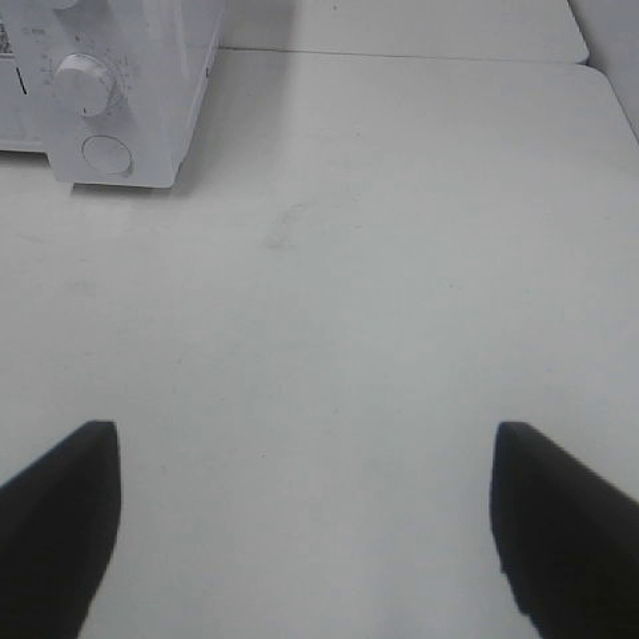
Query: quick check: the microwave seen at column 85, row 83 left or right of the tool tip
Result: Confirmed: left.
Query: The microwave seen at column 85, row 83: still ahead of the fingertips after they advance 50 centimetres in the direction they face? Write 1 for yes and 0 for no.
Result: 0
